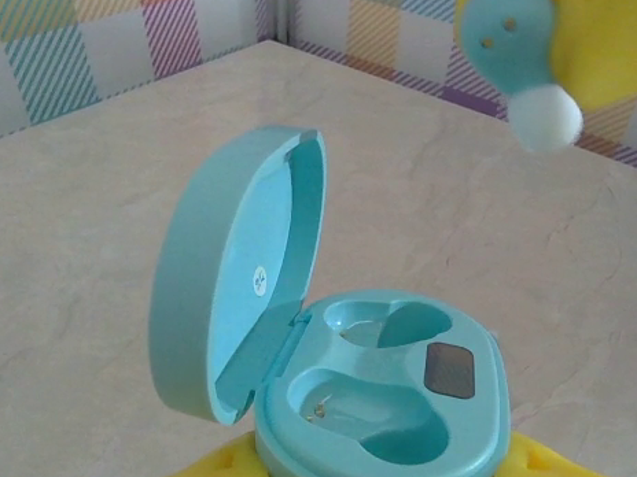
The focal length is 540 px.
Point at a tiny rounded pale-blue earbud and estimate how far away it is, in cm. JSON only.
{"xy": [507, 21], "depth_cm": 7.7}
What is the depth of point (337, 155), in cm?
59.2
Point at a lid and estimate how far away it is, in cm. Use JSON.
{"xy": [232, 233], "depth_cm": 6.7}
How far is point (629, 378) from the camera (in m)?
0.396
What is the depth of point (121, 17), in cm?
63.8
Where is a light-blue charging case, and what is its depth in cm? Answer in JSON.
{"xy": [376, 387], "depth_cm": 8.7}
